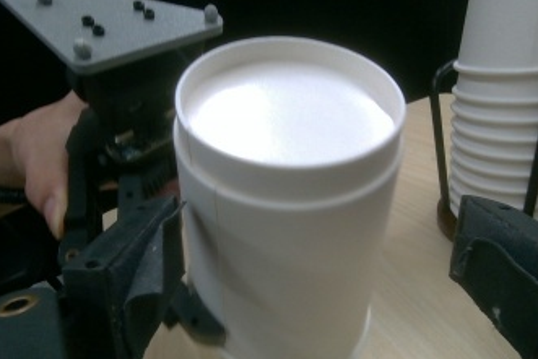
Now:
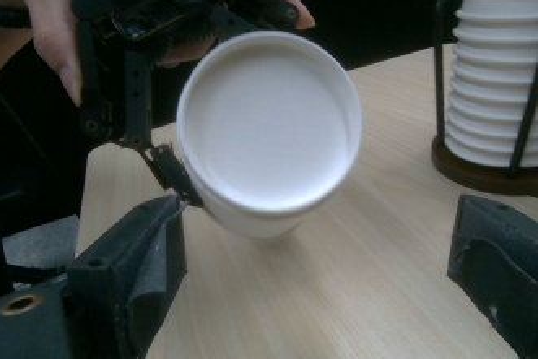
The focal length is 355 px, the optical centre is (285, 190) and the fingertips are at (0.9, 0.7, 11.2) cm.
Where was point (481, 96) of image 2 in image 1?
[484, 170]
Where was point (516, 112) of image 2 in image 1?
[520, 185]
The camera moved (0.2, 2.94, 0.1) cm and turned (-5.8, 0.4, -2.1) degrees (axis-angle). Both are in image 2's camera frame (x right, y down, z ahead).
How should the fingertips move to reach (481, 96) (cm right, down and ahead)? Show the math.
Same point in image 1: (484, 170)
Lens distortion: small
Without the rotation = (484, 170) rotated by (5.8, -0.4, 2.1) degrees = (484, 141)
Disparity in y = 141 - 96 = 45 px
Pixels from centre = 141 - 190 = -49 px
Depth = (focal length * move down - pixels from centre * move ahead) / disparity = (355 * 2.94 - (-49) * 0.1) / 45 = (1043.7 - (-4.9)) / 45 = 1048.6 / 45 = 23.3 cm
Right of the camera ≈ 13.0 cm
Down from the camera ≈ -6.3 cm
Offset = (right, down, depth) - fingertips = (13.0, -6.3, 23.3) - (0.9, 0.7, 11.2) = (12.1, -7.0, 12.1) cm
Between the fingers? no
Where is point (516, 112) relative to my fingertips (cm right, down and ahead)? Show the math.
Same point in image 1: (520, 185)
Lens distortion: small
Without the rotation = (520, 185) rotated by (5.8, -0.4, 2.1) degrees = (518, 158)
Disparity in y = 158 - 112 = 46 px
Pixels from centre = 158 - 190 = -32 px
Depth = (focal length * move down - pixels from centre * move ahead) / disparity = (355 * 2.94 - (-32) * 0.1) / 46 = (1043.7 - (-3.2)) / 46 = 1046.9 / 46 = 22.8 cm
Right of the camera = (x - centre x) * depth / focal length = (516 - 285) * 22.8 / 355 = 14.8 cm
Down from the camera = (y - centre y) * depth / focal length = (112 - 190) * 22.8 / 355 = -5.0 cm
Offset = (right, down, depth) - fingertips = (14.8, -5.0, 22.8) - (0.9, 0.7, 11.2) = (13.9, -5.7, 11.6) cm
Between the fingers? no
